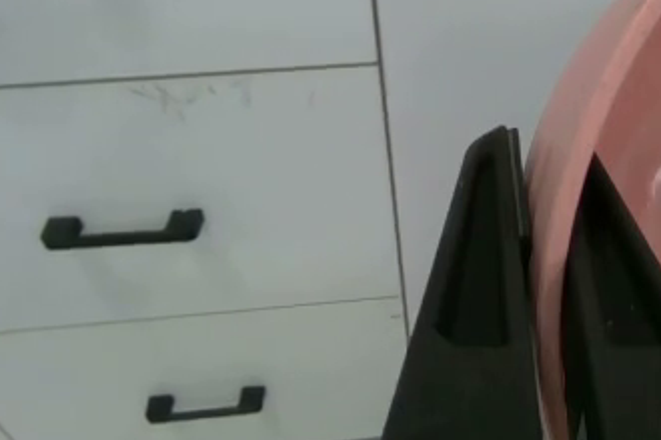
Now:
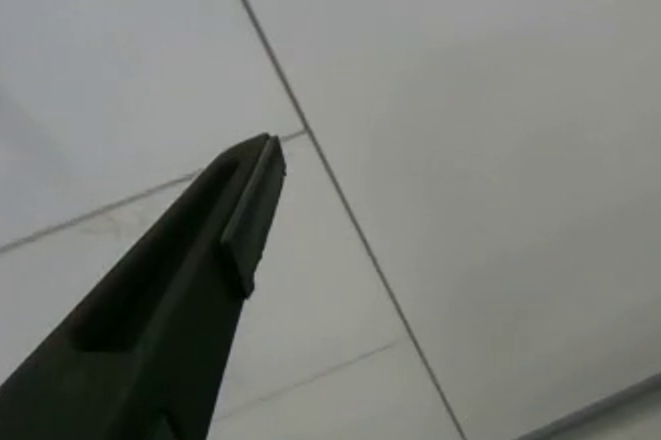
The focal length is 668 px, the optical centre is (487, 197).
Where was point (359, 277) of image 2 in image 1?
[375, 222]
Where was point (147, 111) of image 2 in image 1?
out of view
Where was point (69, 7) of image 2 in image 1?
out of view
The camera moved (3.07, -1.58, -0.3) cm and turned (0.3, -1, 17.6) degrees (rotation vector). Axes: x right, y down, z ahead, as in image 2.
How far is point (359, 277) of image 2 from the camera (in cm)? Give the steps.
Match in image 1: (375, 222)
Lens distortion: small
Without the rotation = (375, 222) rotated by (-0.3, 1, -17.6) degrees = (400, 256)
Shift in x = 400 − 359 = 41 px
Pixels from centre = 400 − 487 = -87 px
Depth = (focal length × move right − pixels from centre × move ahead) / shift = (668 × 3.07 − (-87) × (-0.3)) / 41 = (2050.76 − 26.1) / 41 = 2024.66 / 41 = 49.4 cm
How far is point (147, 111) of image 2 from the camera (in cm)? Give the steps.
Match in image 1: out of view, so can't triangulate
Depth by eye ≈ 38.2 cm
